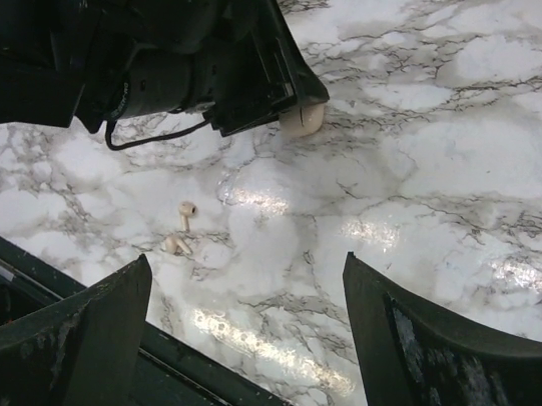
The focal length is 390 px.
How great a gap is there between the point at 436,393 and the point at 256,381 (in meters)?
0.306

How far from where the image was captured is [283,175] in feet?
1.272

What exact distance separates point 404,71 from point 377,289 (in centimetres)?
30.8

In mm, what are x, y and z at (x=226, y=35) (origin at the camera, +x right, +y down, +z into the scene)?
(-28, -105, 250)

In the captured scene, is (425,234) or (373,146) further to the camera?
(373,146)

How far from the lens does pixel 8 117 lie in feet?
0.607

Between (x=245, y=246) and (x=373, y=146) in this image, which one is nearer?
(x=373, y=146)

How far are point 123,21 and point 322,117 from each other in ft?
0.741

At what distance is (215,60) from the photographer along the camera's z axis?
254 millimetres

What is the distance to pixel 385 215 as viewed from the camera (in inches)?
13.34

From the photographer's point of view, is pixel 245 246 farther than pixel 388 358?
Yes

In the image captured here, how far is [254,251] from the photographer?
1.244 ft

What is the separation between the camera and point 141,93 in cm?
21.5

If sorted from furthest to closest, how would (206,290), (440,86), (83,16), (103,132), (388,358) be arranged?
(103,132) > (206,290) > (440,86) > (83,16) > (388,358)

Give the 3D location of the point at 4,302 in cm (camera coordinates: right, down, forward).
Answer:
(-34.0, 12.7, 48.5)

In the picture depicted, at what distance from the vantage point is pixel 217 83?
0.264 m

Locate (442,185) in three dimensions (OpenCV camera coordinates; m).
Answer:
(0.141, -0.014, 0.327)

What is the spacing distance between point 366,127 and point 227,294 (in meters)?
0.205

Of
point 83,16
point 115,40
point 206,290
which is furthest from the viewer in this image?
point 206,290

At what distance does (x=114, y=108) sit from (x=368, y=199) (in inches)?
8.74

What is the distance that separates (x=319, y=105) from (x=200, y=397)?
0.968 ft

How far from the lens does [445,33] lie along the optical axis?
359 millimetres

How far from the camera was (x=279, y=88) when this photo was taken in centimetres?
28.2
